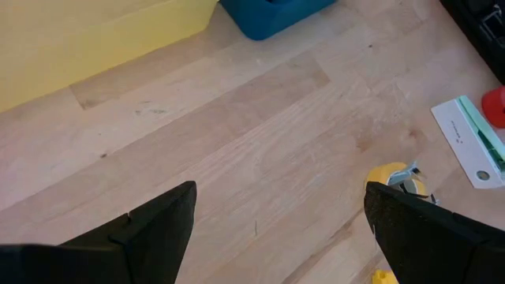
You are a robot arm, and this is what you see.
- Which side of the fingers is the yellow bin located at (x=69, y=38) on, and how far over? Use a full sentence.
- The side offset from the fingertips to the yellow bin located at (x=69, y=38) works out to 143 mm to the left.
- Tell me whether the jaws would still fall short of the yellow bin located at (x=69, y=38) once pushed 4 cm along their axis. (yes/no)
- Yes.
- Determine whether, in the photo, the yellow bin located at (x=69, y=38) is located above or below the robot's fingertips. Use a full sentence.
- In the photo, the yellow bin located at (x=69, y=38) is above the robot's fingertips.
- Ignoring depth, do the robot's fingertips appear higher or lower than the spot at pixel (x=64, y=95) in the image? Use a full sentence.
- In the image, the robot's fingertips appear lower than the spot at pixel (x=64, y=95).
